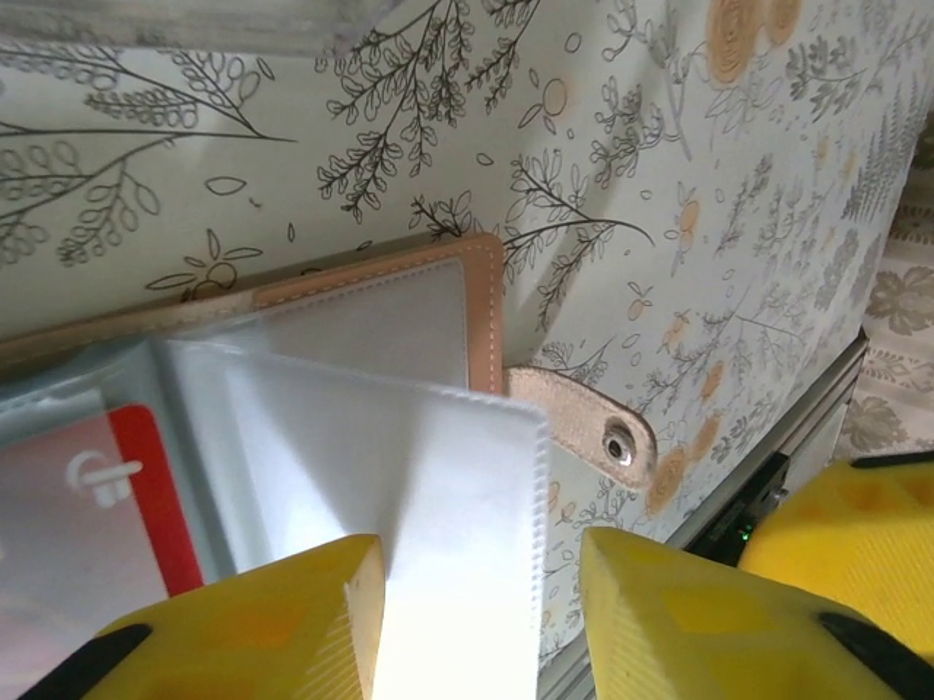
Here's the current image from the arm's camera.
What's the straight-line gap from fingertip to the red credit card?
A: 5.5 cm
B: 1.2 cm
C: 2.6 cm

A

